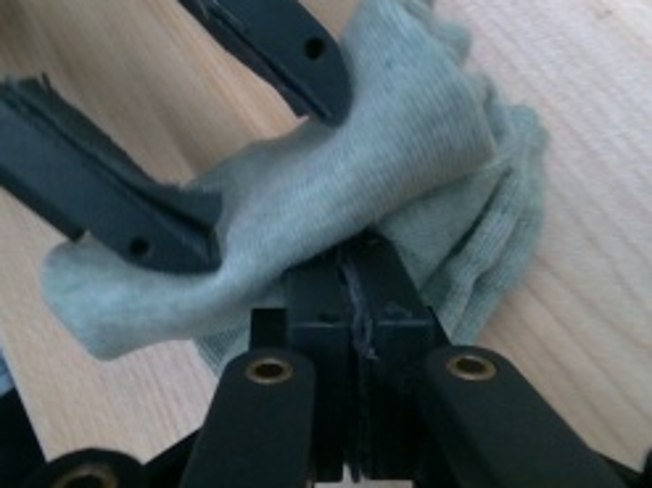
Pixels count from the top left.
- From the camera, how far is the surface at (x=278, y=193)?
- 7.8 cm
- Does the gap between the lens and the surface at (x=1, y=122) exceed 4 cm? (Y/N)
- Y
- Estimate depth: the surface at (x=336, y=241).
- 7.8 cm
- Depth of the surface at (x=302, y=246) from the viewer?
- 7.6 cm
